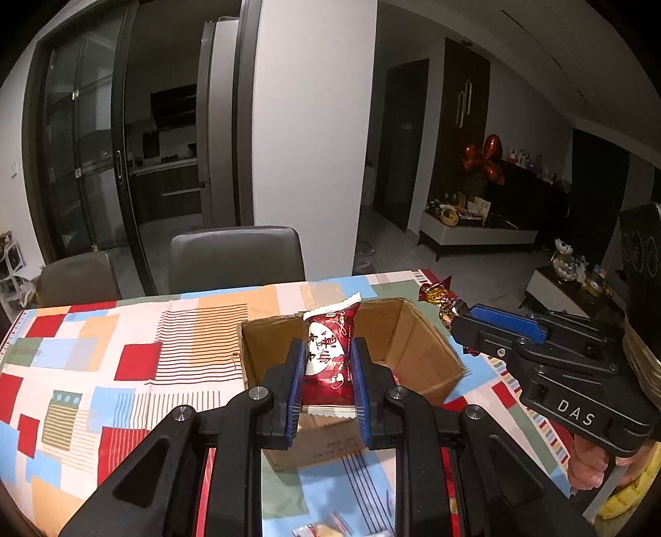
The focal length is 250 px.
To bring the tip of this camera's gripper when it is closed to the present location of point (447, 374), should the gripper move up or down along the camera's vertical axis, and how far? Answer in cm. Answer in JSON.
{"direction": "down", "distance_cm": 7.9}

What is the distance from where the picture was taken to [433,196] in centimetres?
232.5

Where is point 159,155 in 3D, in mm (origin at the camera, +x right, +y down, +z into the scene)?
(-2306, -1722, 2605)

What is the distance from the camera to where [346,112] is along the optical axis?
1.068 m

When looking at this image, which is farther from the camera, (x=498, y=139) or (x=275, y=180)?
(x=498, y=139)

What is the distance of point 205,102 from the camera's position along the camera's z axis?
1021 millimetres

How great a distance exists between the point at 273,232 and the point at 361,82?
984mm

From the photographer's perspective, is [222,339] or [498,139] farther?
[498,139]

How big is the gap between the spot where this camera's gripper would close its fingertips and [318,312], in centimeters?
1.9

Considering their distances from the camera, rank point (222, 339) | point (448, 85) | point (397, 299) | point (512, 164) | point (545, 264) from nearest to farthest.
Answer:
point (397, 299) → point (222, 339) → point (448, 85) → point (512, 164) → point (545, 264)

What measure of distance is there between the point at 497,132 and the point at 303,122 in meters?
2.416

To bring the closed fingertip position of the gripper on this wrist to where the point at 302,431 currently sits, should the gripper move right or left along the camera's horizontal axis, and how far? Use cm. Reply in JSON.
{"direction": "left", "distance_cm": 2.1}

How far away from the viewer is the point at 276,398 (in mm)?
78

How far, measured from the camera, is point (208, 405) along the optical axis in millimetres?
333

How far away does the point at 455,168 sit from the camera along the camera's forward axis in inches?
85.16

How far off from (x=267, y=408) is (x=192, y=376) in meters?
0.386

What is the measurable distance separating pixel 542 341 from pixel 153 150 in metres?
3.950

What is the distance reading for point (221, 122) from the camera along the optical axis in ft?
3.456

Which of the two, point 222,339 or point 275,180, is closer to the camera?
point 222,339

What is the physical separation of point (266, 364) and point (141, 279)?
1.466 meters

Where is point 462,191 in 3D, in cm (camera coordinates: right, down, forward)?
(142.7, -95.2, 230.9)

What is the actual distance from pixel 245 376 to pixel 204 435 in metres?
0.171

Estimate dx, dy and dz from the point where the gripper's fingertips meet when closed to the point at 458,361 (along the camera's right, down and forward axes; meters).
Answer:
(0.151, 0.057, 0.124)

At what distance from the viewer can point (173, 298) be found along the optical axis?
534 millimetres

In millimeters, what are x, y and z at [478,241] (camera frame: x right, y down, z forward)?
(1593, -424, 2323)

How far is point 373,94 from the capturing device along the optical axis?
106.15 inches

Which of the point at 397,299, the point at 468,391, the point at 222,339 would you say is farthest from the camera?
the point at 222,339
